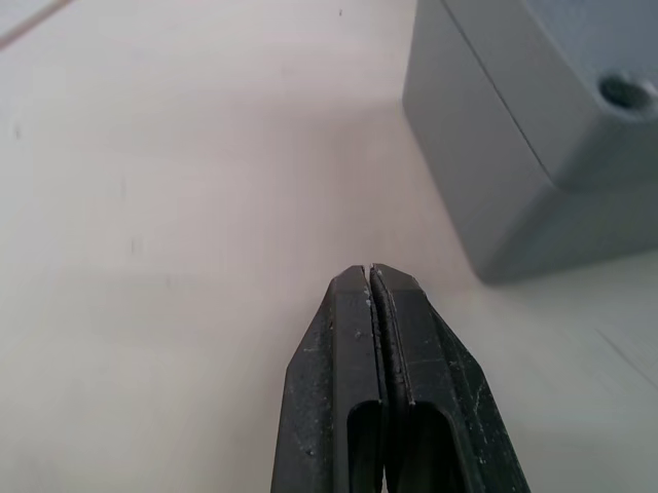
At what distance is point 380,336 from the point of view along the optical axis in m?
0.07

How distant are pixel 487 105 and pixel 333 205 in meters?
0.05

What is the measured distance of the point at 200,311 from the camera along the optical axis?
9.9 centimetres

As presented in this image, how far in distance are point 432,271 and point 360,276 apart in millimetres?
30

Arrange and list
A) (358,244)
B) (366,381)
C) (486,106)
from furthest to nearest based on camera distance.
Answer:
(358,244)
(486,106)
(366,381)

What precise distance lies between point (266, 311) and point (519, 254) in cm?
6.0

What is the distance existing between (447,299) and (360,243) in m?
0.03

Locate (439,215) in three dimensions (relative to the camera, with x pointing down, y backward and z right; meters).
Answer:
(-0.009, -0.114, 0.031)

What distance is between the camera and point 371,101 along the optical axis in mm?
135

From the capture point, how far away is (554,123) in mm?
66

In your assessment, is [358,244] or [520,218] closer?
[520,218]

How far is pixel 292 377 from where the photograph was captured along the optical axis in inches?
2.46

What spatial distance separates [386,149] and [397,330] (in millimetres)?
72

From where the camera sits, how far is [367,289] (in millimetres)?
78

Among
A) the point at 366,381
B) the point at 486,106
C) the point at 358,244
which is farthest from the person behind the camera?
the point at 358,244

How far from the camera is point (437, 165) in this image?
11.6 centimetres

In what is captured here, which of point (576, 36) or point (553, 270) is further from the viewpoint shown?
point (553, 270)

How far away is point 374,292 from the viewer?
8.1cm

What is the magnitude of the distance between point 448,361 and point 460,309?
0.124 ft

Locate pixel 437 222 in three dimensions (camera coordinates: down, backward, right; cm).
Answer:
(-0.6, -11.3, 3.0)

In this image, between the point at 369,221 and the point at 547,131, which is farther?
the point at 369,221

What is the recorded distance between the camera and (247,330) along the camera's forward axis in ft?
0.31

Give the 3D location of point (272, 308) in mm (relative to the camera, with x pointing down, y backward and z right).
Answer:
(15, -99, -14)
